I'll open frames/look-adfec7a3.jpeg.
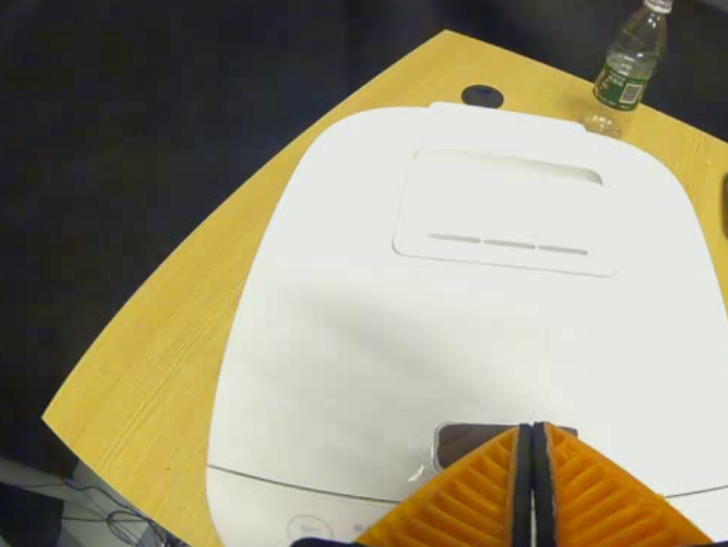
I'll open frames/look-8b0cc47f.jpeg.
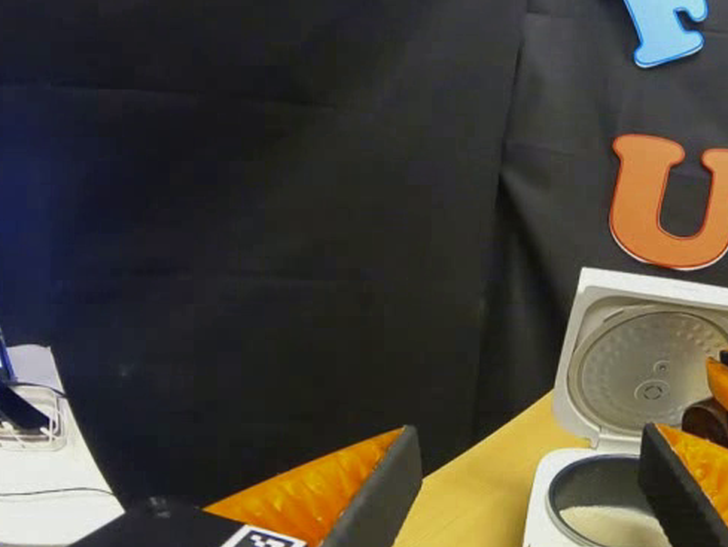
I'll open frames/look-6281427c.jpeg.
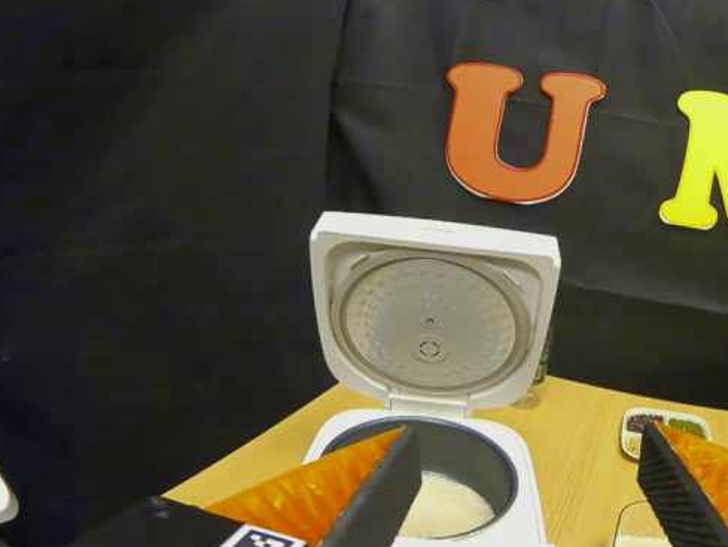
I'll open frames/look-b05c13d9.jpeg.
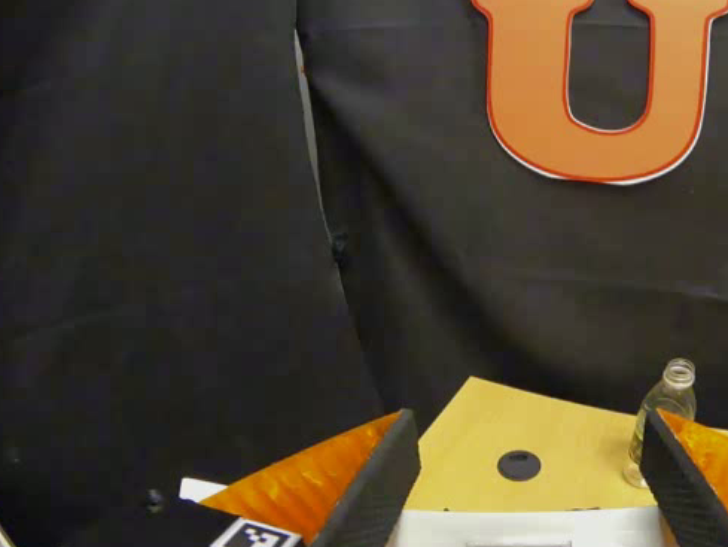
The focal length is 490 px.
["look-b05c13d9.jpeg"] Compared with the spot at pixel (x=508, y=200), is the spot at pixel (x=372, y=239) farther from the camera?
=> Yes.
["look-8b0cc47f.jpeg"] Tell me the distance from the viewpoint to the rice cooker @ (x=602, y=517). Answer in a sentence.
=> The depth is 43.3 centimeters.
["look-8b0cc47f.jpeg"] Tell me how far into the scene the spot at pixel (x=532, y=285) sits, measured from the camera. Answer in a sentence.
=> It's about 99.6 centimeters away.
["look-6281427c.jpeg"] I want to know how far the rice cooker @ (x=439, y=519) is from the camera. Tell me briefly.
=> Somewhere near 43.7 centimeters.
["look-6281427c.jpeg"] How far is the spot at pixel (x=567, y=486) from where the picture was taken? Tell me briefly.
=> Maybe 52.3 centimeters.
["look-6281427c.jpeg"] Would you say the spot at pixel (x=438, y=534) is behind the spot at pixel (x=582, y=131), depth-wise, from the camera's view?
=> No.
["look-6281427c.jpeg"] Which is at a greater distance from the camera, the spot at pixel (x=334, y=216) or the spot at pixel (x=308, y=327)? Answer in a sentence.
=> I'd go with the spot at pixel (x=308, y=327).
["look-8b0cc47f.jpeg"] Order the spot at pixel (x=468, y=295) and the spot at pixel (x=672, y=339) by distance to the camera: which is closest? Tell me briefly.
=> The spot at pixel (x=672, y=339), by the look of it.
